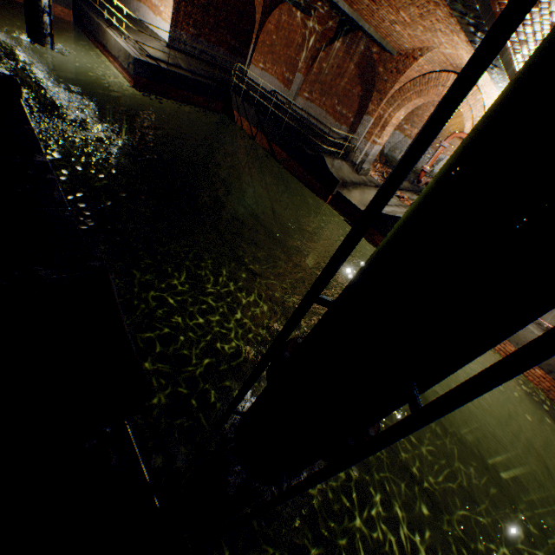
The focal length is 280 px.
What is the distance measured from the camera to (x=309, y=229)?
1319cm

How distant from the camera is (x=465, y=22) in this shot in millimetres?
4398

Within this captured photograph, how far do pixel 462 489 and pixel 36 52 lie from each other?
2326 centimetres

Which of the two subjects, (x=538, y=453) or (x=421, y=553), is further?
(x=538, y=453)

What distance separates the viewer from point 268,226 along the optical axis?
15.0 meters

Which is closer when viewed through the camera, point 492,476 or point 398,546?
point 398,546

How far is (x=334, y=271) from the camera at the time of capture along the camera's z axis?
1994 mm

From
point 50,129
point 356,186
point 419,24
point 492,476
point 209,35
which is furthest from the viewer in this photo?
point 209,35

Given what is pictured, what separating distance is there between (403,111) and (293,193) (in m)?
5.73

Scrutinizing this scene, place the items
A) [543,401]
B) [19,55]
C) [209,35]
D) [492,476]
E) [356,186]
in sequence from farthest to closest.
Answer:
1. [19,55]
2. [209,35]
3. [356,186]
4. [492,476]
5. [543,401]

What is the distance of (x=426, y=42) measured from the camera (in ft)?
28.3

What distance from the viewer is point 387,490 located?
8.37 meters

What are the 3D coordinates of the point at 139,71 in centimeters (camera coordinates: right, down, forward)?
(-615, -916, 1234)

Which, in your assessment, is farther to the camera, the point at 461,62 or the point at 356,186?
the point at 356,186

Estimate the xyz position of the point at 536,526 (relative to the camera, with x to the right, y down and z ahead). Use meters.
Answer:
(8.05, 7.76, 8.63)

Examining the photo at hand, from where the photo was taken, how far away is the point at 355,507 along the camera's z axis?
24.9ft

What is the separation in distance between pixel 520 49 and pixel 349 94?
30.9 feet

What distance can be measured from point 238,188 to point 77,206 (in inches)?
319

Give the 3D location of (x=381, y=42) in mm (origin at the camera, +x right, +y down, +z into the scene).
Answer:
(3598, -8077, 9555)

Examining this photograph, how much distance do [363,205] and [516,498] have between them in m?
11.2

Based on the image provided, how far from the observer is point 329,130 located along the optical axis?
46.0 feet

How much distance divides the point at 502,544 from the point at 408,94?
619 inches

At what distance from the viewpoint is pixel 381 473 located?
28.3 ft
